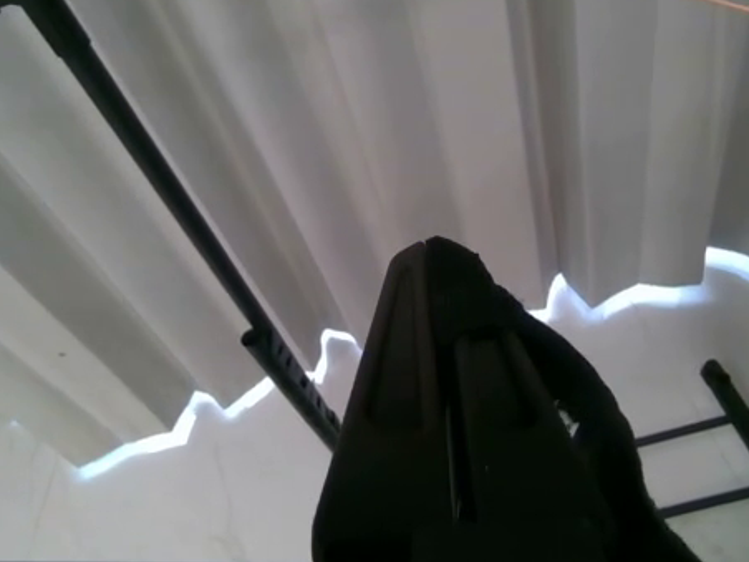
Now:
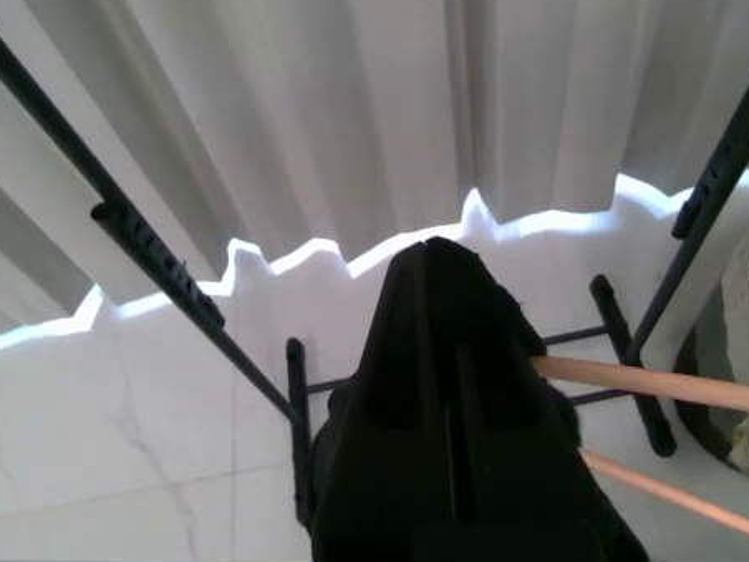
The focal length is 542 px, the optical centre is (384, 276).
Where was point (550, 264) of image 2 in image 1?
[652, 351]
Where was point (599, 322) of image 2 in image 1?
[719, 412]
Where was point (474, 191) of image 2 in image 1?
[559, 275]
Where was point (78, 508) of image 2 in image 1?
out of view
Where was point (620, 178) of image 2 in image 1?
[710, 250]
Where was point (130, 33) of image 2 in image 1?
[241, 167]
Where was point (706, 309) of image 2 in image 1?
out of view
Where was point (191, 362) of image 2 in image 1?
[290, 474]
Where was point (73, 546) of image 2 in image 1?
out of view
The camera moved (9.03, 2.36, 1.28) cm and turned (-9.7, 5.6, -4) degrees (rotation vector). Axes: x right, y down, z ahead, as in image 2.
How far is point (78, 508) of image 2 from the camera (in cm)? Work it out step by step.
In image 1: out of view, so can't triangulate
Estimated depth ≈ 114.8 cm
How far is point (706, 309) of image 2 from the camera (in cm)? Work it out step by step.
In image 1: out of view, so can't triangulate
Estimated depth ≈ 95.9 cm
